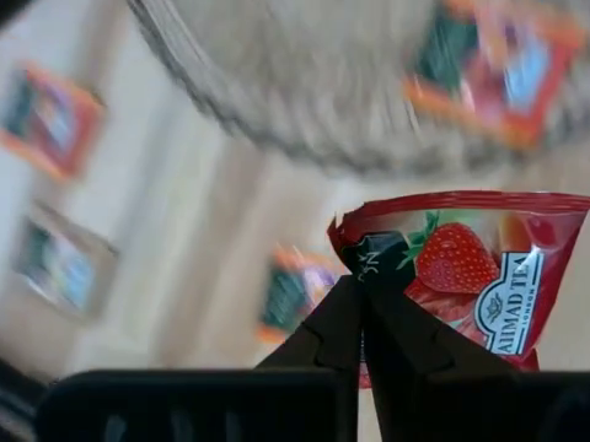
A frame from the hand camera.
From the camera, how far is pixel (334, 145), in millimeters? It's roughly 241 mm from the lens.
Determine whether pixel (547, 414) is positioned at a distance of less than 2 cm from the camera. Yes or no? no
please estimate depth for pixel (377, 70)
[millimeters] Roughly 230 mm.
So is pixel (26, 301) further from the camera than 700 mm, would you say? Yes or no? no
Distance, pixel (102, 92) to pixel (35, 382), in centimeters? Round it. About 23 cm.
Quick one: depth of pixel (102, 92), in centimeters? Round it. Somewhere near 29 cm.
